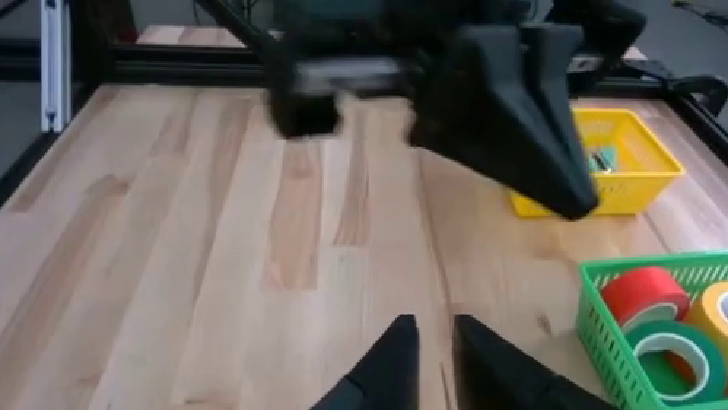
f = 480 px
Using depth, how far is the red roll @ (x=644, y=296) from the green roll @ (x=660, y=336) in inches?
1.1
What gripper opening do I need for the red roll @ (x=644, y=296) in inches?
1.8
